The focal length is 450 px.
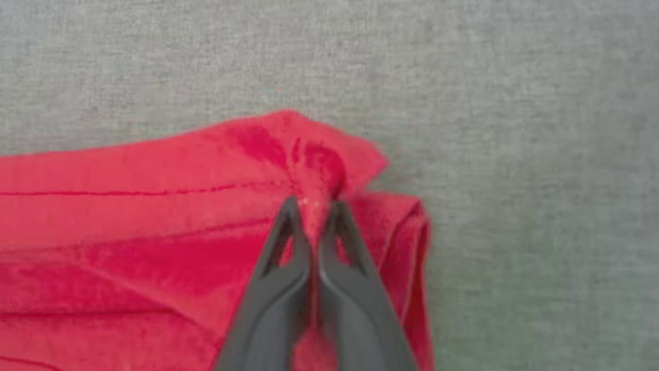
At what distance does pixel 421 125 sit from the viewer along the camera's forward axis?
0.138 meters

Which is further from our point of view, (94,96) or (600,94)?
(94,96)

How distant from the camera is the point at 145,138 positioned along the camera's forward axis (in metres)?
0.154

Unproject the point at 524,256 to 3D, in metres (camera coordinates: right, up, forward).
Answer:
(0.055, -0.020, 0.128)

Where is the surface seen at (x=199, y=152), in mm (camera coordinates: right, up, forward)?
(-43, 11, 145)

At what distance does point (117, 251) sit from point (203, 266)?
3.0 centimetres

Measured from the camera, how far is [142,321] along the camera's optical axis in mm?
140

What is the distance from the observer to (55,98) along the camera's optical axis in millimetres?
165

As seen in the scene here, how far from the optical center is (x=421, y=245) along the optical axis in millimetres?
131

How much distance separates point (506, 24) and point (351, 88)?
0.166 feet

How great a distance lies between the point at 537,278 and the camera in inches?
4.98

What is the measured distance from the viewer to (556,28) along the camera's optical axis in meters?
0.135

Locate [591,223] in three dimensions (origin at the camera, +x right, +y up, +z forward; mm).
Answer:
(72, -10, 126)

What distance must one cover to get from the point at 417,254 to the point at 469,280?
1.6 centimetres

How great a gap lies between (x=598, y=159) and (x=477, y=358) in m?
0.065

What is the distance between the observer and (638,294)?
0.121m

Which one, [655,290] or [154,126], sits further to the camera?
[154,126]

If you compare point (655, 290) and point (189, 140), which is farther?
point (189, 140)

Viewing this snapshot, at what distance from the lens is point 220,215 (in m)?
0.139

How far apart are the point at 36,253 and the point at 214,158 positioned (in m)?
0.069

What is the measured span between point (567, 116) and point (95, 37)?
0.166m
